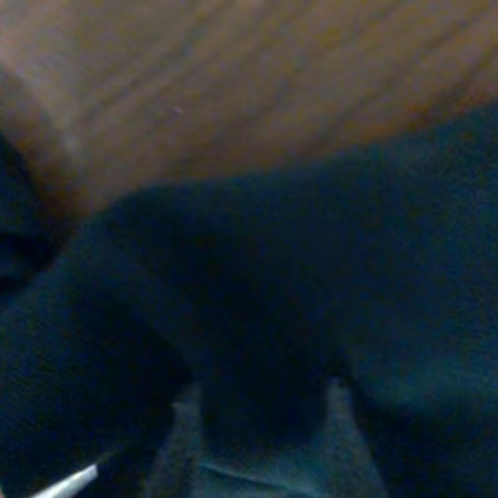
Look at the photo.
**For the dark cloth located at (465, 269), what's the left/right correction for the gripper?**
Right by 5.1 cm

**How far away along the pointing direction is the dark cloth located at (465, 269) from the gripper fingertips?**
3.1 cm

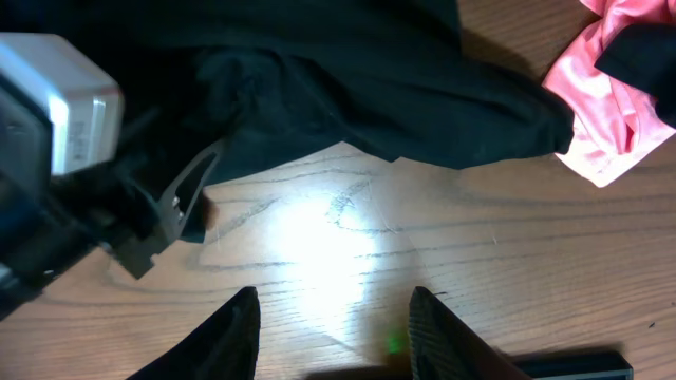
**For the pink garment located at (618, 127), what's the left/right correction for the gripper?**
Right by 18.7 cm

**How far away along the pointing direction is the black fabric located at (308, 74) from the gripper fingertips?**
16.2 cm

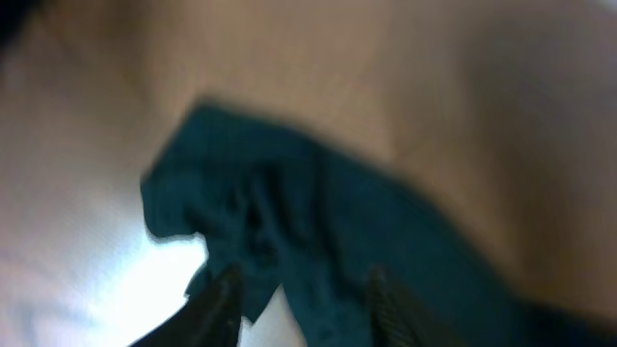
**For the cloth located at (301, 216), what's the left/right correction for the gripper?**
Left by 0.5 cm

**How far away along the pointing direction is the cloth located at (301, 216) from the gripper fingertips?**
16.2 cm

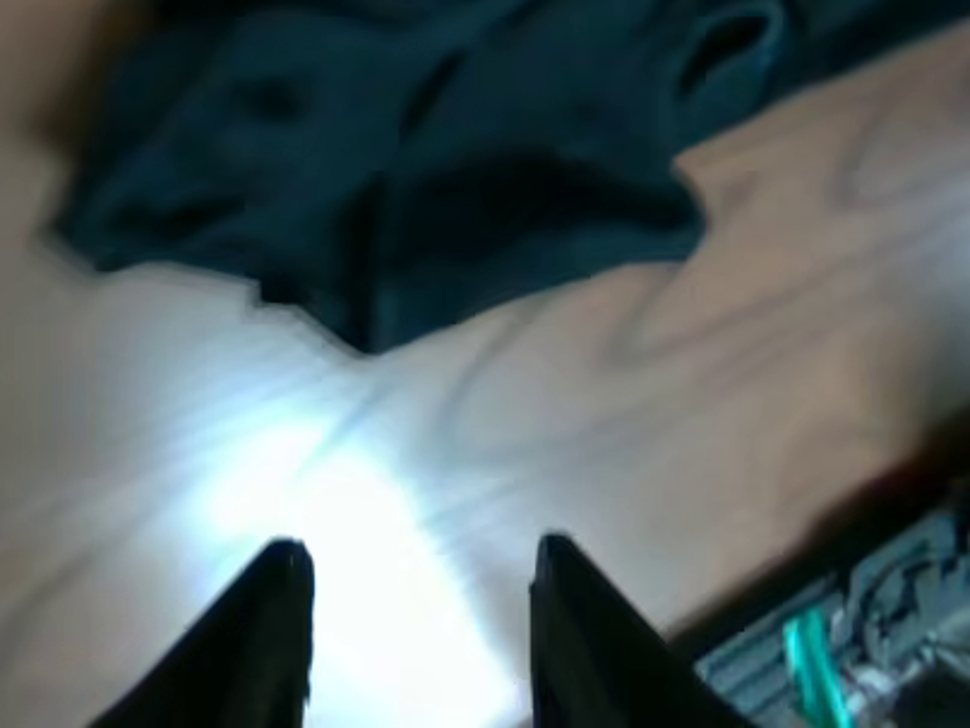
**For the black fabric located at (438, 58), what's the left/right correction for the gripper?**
Right by 1.3 cm

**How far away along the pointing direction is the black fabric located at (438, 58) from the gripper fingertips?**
24.8 cm

